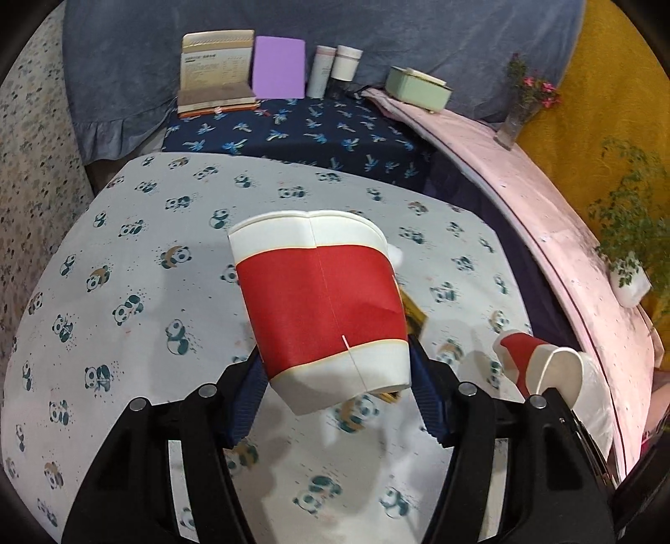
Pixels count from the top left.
- Need to know the nearer one: the green box @ (417, 88) or the book stand @ (216, 71). Tell me briefly.
- Pretty sure it's the book stand.
- The green box @ (417, 88) to point (289, 415), how far? Tell me briefly.
- It comes to 87.4 centimeters.
- How far off is the book stand @ (216, 71) from the purple card @ (279, 67)? Tell me briefly.
- Approximately 19.4 centimeters.
- How far is the purple card @ (279, 67) from me, looking through this camera? Tell me briefly.
- About 58.7 centimeters.
